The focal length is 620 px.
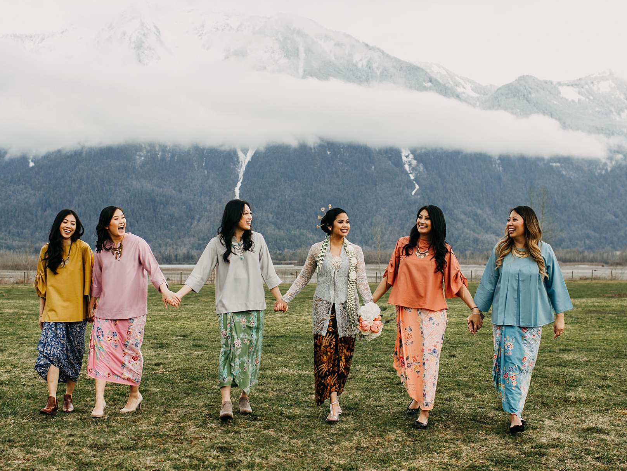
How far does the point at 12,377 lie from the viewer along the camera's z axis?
302 inches

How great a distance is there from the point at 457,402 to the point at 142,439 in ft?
11.1

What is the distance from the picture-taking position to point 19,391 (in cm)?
693

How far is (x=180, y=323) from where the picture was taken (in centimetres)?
1408

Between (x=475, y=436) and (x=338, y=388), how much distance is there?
135cm

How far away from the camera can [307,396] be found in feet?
22.9

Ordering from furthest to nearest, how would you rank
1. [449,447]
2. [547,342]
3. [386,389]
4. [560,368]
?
[547,342]
[560,368]
[386,389]
[449,447]

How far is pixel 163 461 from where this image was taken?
15.4 feet

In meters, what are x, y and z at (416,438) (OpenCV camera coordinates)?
(0.89, 1.77, 5.40)

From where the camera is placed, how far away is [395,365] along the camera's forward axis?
251 inches

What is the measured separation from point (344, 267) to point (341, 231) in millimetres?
368

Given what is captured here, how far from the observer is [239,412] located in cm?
620

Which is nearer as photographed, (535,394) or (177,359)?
(535,394)

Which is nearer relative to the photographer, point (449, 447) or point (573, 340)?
point (449, 447)

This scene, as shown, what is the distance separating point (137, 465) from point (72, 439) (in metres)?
0.93

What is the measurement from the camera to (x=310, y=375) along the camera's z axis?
26.7 feet

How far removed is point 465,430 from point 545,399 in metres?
1.70

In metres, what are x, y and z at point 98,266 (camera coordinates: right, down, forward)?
(-2.22, 0.32, 6.30)

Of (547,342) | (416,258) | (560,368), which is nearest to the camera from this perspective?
(416,258)

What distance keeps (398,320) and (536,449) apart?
5.72 feet

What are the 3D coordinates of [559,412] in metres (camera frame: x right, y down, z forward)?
(2.49, 1.79, 6.34)

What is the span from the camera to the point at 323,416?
611 centimetres
